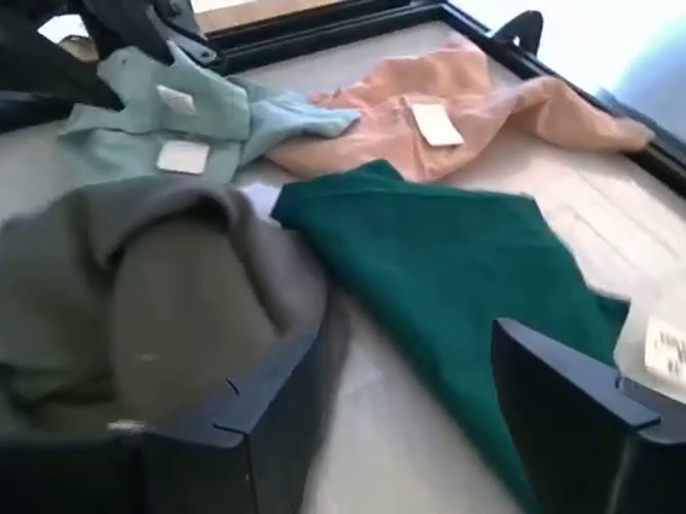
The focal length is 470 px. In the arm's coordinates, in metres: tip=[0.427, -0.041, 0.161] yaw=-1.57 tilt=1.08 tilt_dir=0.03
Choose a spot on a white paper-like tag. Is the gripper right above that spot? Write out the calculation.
White paper-like tag: at (682, 354)
Going straight down, the gripper lands: below the picture
Gap right in the picture ≈ 0.180 m
Gap up in the picture ≈ 0.089 m
Picture right, in the arm's axes = (cos(yaw), sin(yaw)) = (cos(-1.57), sin(-1.57)) = (0.001, -1.000)
Picture up, in the arm's axes = (-sin(yaw), cos(yaw)) = (1.000, 0.001)
Move = gap right × picture right + gap up × picture up = 0.180 × (0.001, -1.000) + 0.089 × (1.000, 0.001) = (0.089, -0.180) m
Target = tip + move = (0.427, -0.041) + (0.089, -0.180) = (0.516, -0.221) m
Distance to move = √(0.089² + (-0.180)²) = 0.201 m
Lined up (within 0.02 m)? 0.201 ≥ 0.02, so no
